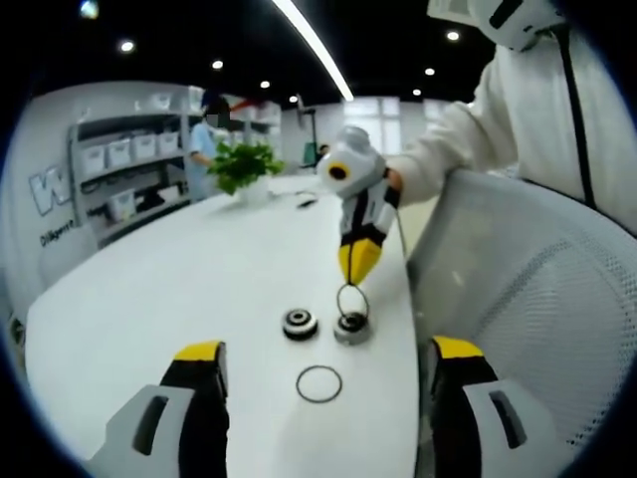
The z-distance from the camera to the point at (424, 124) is 158.9 in.
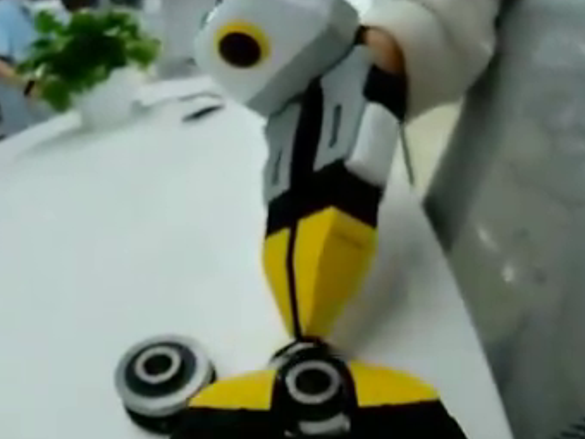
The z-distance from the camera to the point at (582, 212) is 5.7 in.
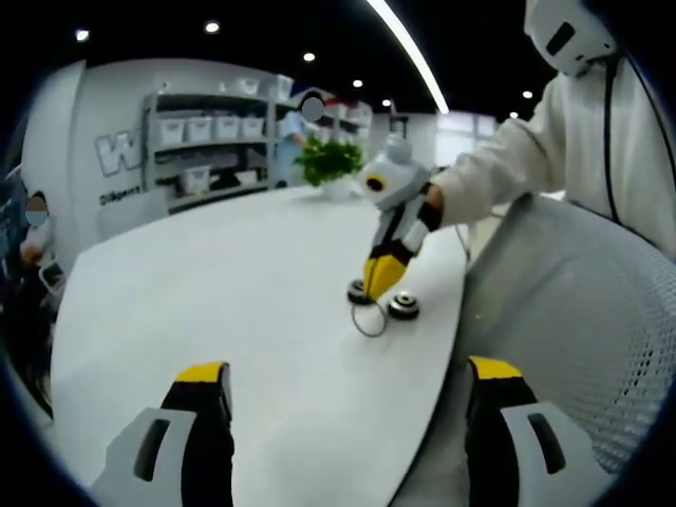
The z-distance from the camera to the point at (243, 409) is 5.8 in.
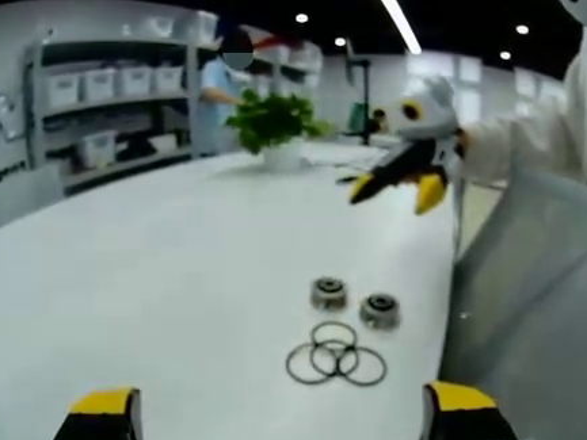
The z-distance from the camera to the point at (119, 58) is 82.1 in.
